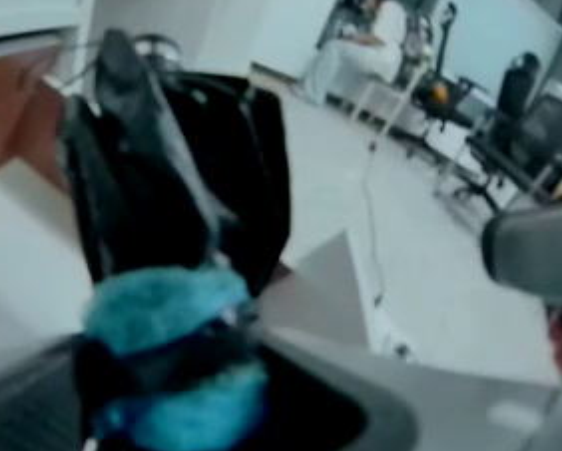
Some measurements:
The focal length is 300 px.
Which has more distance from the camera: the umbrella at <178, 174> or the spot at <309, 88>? The spot at <309, 88>
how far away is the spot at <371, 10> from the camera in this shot 231 centimetres
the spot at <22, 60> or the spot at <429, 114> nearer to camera The spot at <22, 60>
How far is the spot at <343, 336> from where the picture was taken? 20 centimetres
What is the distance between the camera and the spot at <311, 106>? 228 centimetres
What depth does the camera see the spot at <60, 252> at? 20 centimetres
